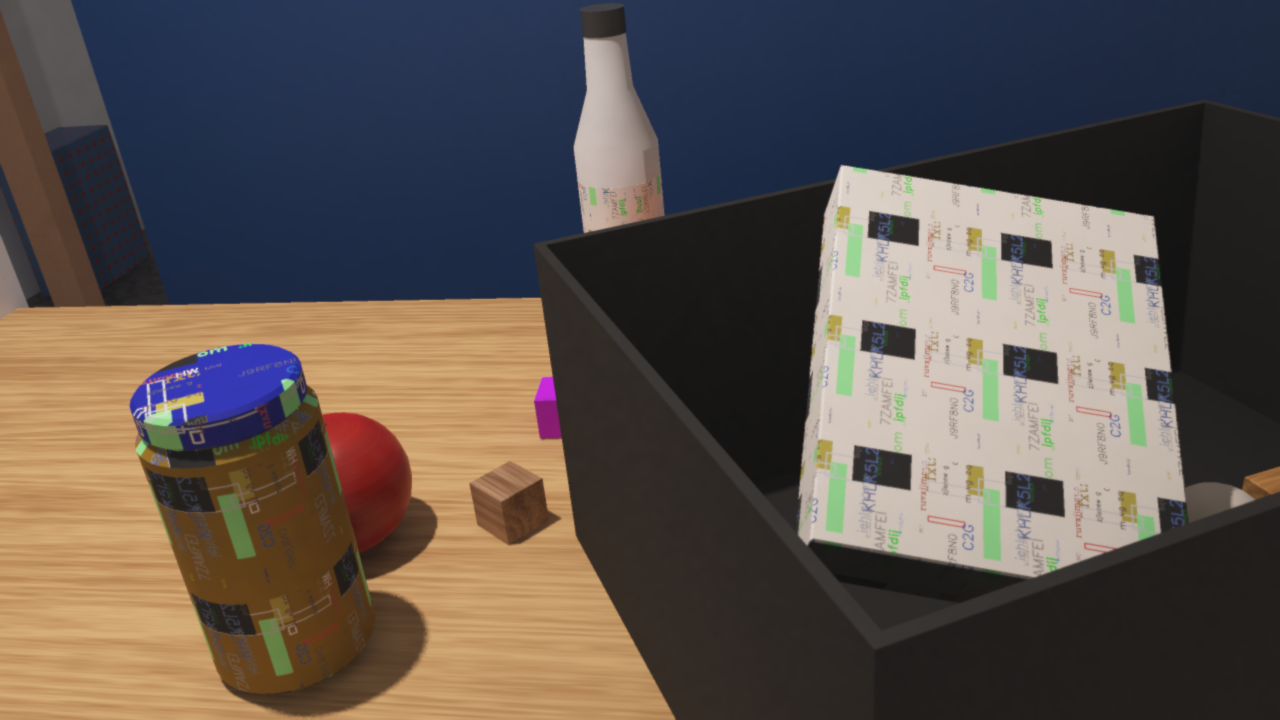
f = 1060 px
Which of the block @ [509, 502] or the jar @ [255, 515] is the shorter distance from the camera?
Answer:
jar
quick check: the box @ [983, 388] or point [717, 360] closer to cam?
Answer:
box @ [983, 388]
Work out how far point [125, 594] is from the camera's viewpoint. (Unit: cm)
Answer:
56.6
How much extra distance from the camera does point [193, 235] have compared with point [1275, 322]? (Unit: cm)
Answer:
56.5
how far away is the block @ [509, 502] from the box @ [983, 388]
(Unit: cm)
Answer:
27.5
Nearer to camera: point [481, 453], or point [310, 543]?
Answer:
point [310, 543]
